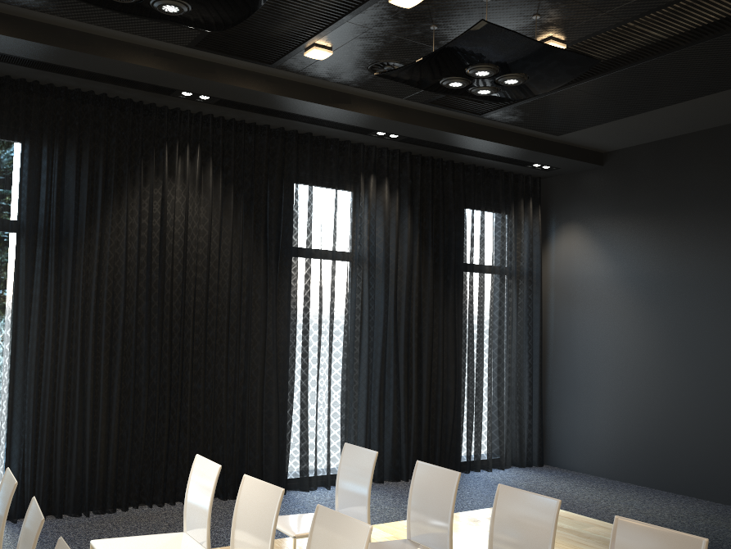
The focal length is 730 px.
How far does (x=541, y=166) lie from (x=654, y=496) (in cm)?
380

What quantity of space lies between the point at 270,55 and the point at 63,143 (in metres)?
1.82

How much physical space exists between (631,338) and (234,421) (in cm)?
437

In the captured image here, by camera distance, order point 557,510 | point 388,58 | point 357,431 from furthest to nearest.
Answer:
point 357,431 > point 388,58 > point 557,510

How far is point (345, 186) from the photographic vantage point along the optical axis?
7303mm

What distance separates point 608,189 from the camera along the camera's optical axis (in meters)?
8.33

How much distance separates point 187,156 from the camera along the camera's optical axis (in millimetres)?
6388

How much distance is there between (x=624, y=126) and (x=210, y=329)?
4539 millimetres

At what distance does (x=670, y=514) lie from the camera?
6492mm

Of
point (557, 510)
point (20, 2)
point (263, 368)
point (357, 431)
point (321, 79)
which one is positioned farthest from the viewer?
point (357, 431)

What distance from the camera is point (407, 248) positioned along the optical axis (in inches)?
302

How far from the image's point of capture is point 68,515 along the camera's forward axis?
18.7ft

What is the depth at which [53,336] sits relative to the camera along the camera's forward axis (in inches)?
223

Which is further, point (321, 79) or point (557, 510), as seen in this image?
point (321, 79)

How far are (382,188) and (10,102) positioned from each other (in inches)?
140

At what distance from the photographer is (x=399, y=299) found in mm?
7671

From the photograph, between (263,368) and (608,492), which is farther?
(608,492)

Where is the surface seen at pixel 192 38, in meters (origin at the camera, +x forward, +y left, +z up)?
(5.34, 1.27, 1.73)

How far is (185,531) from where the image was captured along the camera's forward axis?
151 inches

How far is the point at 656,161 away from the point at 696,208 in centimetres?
73

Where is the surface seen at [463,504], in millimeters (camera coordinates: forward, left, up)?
(6647, -900, -2107)

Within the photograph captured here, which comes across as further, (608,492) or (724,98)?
(608,492)

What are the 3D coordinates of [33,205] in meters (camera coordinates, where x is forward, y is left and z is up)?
(5.67, 2.62, 0.55)
